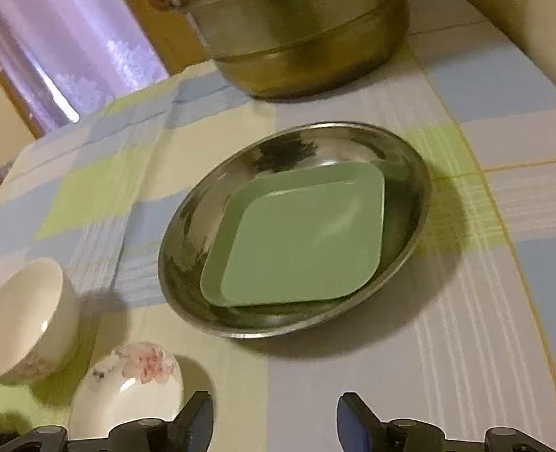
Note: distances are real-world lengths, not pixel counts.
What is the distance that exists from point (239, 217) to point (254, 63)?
0.195 meters

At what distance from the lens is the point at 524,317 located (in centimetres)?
24.5

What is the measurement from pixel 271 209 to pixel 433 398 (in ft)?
0.716

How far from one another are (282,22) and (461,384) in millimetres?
380

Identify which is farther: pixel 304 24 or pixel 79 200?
pixel 79 200

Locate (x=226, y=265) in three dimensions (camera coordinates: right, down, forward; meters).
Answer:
(-0.042, 0.032, 0.370)

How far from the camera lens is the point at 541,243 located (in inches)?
10.77

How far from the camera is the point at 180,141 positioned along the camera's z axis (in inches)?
22.45

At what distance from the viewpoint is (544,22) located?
1.244ft

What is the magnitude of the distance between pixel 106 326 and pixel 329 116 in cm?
30.6

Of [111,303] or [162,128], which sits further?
[162,128]

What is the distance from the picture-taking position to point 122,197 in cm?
53.0

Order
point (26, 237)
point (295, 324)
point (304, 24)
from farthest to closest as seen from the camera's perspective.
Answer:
point (26, 237), point (304, 24), point (295, 324)

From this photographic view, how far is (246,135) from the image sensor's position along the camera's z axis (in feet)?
1.680

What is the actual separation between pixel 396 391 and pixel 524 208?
0.166 metres

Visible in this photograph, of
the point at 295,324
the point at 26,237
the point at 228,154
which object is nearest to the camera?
the point at 295,324

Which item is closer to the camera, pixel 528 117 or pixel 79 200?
pixel 528 117

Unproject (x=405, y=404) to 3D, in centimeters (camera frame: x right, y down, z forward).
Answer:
(7.3, 10.0, 23.8)

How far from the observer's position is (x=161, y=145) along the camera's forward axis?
583 mm

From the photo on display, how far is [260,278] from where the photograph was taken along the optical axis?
1.135 ft

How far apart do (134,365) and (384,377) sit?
0.613 feet

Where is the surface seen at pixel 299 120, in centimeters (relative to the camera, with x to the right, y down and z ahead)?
(2.3, -11.5, 49.1)

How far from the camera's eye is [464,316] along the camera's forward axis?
26.2cm
